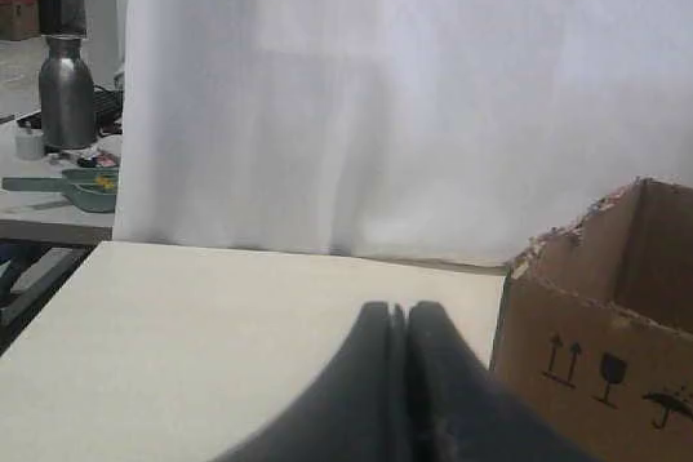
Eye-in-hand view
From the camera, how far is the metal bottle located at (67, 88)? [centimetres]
Around 89.1 centimetres
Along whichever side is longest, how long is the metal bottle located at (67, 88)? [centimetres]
Around 16.4 centimetres
